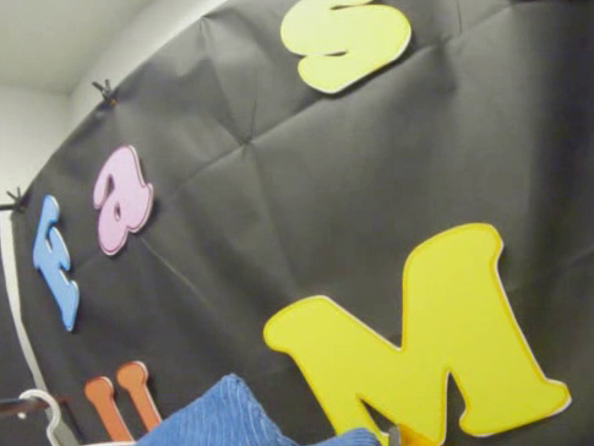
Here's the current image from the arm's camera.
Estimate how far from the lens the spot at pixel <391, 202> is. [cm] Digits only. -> 50.2
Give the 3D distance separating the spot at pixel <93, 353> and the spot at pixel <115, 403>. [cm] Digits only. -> 13.8
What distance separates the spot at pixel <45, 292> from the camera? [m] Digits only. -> 0.917
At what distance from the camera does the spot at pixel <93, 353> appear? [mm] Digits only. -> 784
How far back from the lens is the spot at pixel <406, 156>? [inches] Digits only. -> 19.9
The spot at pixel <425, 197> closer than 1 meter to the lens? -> yes
